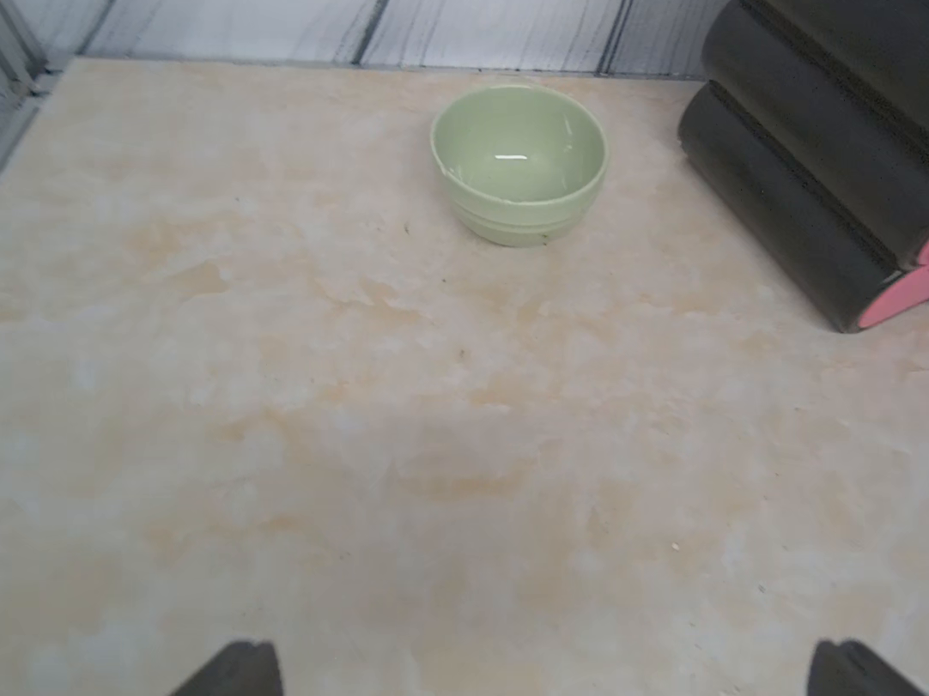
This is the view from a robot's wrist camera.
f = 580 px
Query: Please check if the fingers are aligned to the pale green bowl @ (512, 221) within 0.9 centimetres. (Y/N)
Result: N
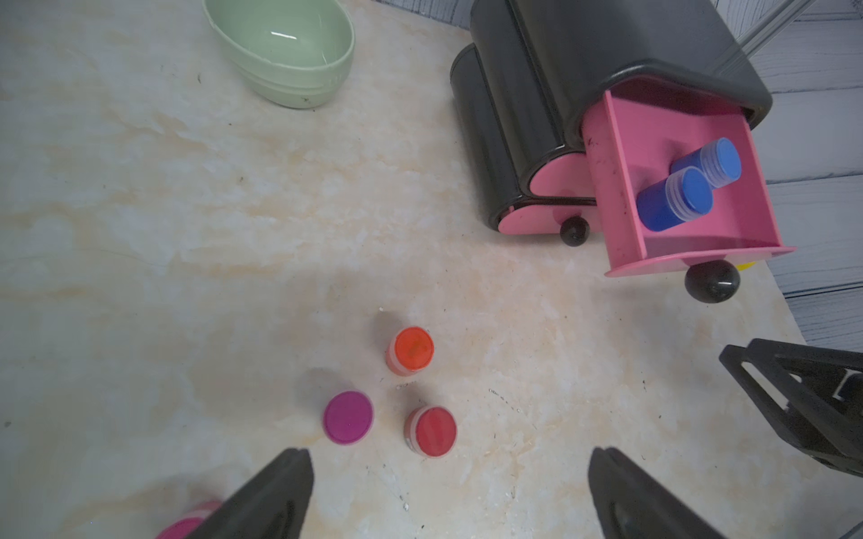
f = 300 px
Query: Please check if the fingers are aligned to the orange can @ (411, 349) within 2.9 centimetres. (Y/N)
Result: N
